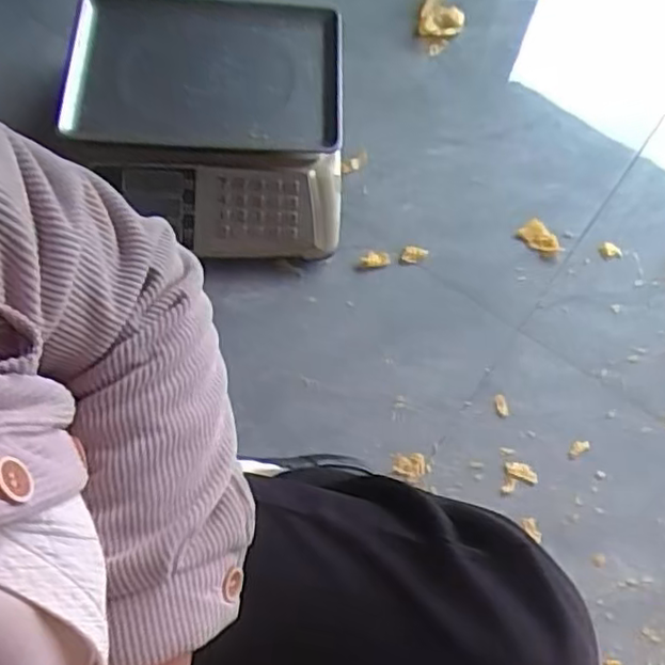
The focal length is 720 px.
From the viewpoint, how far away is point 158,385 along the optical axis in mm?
365

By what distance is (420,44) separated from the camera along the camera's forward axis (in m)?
1.07

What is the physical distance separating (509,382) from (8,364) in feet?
2.30

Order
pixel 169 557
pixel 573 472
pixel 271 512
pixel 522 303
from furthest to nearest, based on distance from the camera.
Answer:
pixel 522 303 → pixel 573 472 → pixel 271 512 → pixel 169 557

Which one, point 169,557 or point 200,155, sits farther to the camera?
point 200,155

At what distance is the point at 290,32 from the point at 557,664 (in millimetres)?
826

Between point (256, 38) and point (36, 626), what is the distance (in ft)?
2.73

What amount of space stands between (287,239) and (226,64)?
23.1cm

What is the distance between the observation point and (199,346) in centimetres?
38.5

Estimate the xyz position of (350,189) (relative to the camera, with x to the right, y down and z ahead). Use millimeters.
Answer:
(25, -199, 1009)

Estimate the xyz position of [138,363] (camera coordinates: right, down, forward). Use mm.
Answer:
(-97, 16, 361)

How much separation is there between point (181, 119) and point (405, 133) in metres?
0.34

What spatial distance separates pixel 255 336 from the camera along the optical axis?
0.90 metres

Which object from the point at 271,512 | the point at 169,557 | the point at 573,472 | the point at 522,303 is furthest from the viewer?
the point at 522,303

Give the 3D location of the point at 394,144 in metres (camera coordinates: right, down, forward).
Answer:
(0.094, -0.284, 1.098)

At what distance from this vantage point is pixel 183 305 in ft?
1.22

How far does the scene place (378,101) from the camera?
1136 millimetres

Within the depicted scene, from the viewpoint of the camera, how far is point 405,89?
3.543 feet

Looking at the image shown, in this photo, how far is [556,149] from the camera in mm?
1035

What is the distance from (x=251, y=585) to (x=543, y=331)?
636 mm

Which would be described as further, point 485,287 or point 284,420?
point 485,287

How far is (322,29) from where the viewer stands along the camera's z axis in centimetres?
95.8
